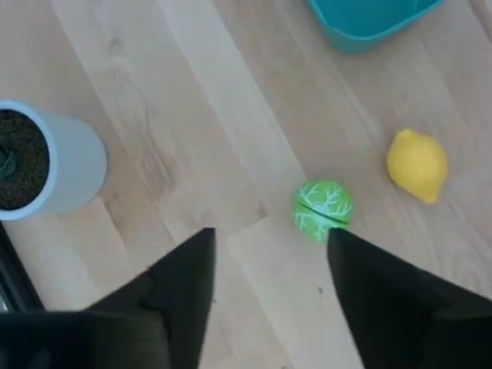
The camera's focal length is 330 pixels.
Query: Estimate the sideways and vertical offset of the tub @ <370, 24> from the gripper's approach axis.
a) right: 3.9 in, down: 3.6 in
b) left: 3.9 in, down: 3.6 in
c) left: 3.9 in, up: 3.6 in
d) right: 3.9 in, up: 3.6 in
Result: d
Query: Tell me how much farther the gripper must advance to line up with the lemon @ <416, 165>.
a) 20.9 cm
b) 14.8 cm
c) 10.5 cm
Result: b
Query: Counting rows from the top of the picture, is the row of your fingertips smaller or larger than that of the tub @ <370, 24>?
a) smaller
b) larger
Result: b
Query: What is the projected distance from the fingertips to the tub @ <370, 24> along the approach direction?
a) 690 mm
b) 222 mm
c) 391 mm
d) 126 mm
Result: b
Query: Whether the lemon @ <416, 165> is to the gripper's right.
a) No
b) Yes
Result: b
